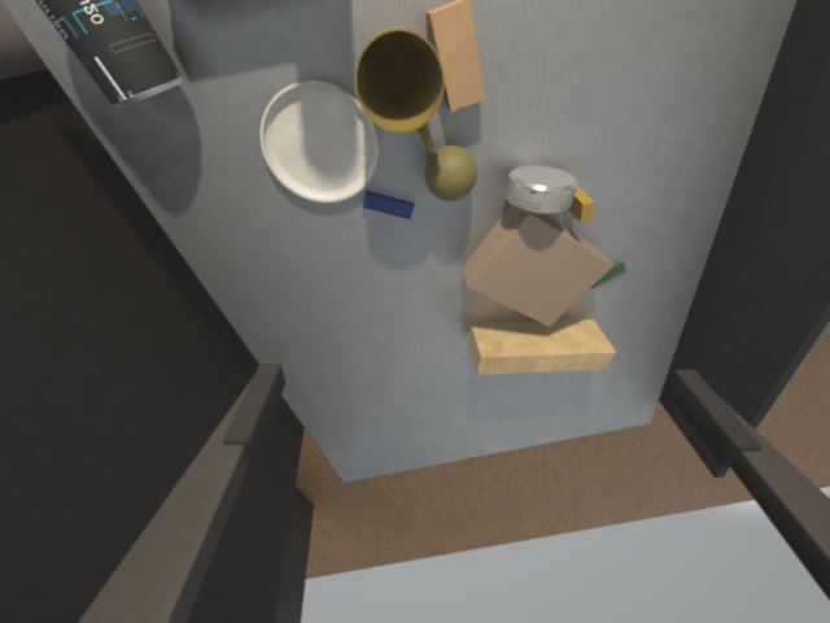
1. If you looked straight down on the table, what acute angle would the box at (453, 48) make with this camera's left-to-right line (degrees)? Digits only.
73
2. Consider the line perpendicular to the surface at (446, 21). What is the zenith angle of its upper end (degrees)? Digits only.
0
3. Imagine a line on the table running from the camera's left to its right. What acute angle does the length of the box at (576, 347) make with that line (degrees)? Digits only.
2
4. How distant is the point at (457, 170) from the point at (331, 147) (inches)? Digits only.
6
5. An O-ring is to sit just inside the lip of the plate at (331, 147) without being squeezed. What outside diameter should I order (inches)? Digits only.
5
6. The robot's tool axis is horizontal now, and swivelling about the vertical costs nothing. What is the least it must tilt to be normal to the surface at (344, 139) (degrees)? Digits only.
90
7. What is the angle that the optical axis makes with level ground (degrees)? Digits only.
50
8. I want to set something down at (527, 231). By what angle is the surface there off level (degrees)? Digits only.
0
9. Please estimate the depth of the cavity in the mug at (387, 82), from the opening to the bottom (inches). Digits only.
4
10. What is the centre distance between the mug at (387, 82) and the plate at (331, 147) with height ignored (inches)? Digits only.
5
